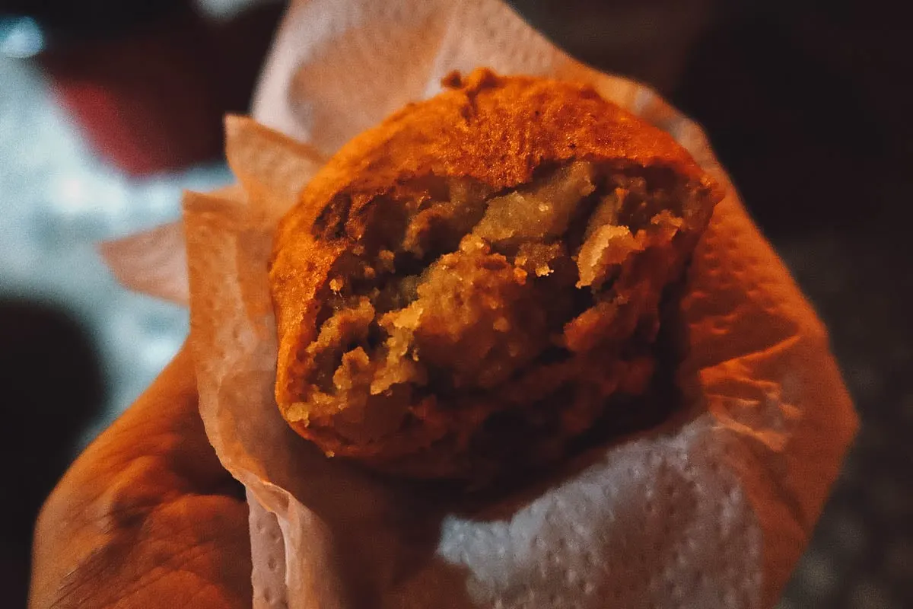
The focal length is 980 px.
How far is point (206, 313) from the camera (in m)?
0.144
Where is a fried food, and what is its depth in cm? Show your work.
Location: (481, 278)
Edge pixels: (287, 420), (667, 135)
Span in pixels = sqrt((667 - 287)**2 + (420 - 135)**2) = 475 px
Physical span ~ 6.3 cm
Distance = focal length * physical span / span in pixels = 980 * 6.3 / 475 = 13.0 cm
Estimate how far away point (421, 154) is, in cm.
13.3
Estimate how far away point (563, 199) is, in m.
0.128
